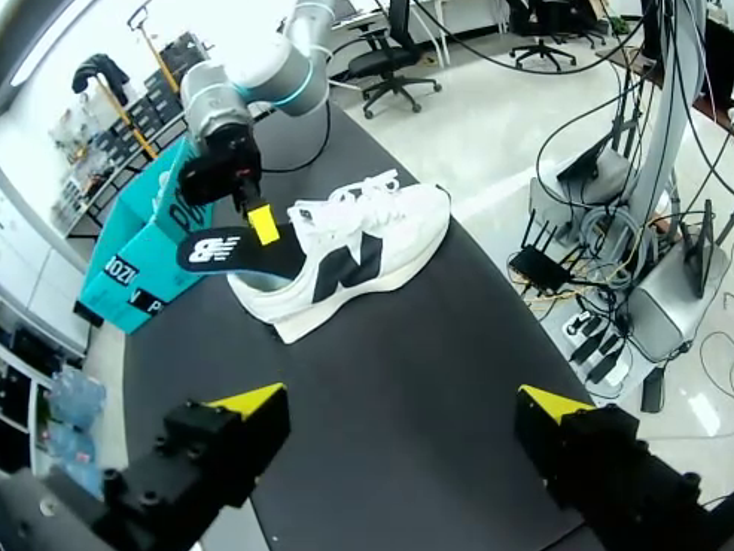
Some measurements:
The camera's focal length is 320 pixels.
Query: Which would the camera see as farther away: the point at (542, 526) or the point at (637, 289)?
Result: The point at (637, 289)
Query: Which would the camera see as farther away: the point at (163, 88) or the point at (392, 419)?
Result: The point at (163, 88)
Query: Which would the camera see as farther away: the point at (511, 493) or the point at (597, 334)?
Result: The point at (597, 334)
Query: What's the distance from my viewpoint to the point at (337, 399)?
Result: 33.5 cm
